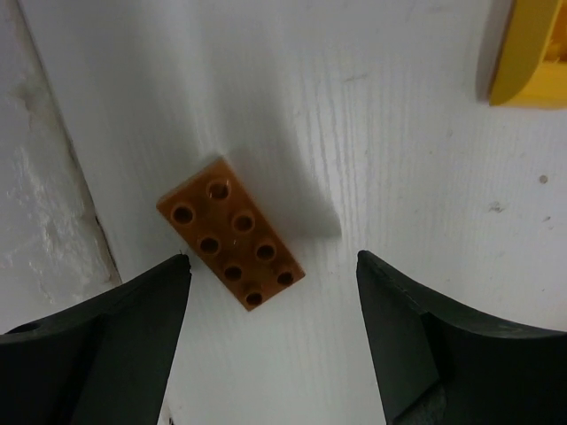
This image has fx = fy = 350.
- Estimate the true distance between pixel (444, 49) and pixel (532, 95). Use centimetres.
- 3.9 cm
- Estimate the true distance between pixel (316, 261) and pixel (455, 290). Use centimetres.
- 8.4 cm
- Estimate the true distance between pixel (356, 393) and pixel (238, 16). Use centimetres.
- 20.3 cm
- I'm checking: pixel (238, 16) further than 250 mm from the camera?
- no
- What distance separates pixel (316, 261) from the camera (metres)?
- Looks like 0.165 m.
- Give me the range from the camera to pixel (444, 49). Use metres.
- The camera is 0.139 m from pixel (444, 49).
